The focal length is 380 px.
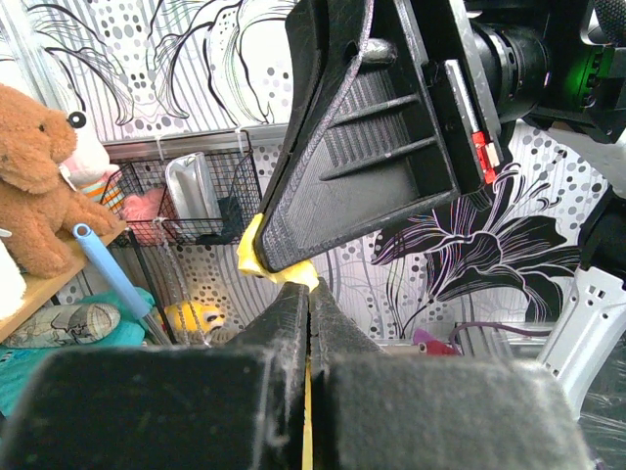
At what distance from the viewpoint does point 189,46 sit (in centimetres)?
62.2

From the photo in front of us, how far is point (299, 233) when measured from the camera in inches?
5.21

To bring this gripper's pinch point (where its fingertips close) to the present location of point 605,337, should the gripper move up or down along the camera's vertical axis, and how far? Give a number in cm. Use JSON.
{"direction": "down", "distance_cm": 9.3}

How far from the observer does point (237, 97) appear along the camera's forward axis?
25.72 inches

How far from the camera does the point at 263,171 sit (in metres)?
0.72

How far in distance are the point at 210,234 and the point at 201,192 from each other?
0.07 meters

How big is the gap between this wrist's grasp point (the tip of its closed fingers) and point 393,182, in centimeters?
5.1

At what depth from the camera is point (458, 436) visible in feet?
0.10

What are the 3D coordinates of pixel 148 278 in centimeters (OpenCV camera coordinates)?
(-27.2, 6.2, 62.8)

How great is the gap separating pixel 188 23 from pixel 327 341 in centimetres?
67.1

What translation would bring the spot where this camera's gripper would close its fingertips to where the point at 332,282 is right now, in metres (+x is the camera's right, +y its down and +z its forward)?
(0.043, 0.074, 0.679)

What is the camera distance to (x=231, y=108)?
0.67 meters

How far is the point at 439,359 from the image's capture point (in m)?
0.04

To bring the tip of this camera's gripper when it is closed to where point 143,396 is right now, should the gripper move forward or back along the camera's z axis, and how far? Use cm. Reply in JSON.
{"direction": "back", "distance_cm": 11.7}

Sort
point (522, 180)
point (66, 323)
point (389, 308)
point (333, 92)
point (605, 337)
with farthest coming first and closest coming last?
point (389, 308)
point (522, 180)
point (66, 323)
point (605, 337)
point (333, 92)

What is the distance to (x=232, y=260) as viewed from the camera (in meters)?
0.84

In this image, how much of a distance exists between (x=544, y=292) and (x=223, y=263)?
26.47 inches

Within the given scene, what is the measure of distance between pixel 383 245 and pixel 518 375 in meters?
0.74

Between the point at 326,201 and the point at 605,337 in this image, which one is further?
the point at 605,337

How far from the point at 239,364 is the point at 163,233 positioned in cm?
61.2

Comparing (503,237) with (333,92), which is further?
(503,237)

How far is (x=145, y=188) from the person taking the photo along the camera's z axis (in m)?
0.74

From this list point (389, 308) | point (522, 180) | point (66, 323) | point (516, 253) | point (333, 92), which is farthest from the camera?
point (389, 308)

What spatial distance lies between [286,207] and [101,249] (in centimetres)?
45.8

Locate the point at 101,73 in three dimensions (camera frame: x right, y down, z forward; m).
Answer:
(-0.376, -0.296, 0.668)

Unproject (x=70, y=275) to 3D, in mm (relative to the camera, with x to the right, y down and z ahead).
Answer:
(-303, 43, 472)

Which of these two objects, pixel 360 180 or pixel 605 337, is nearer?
pixel 360 180
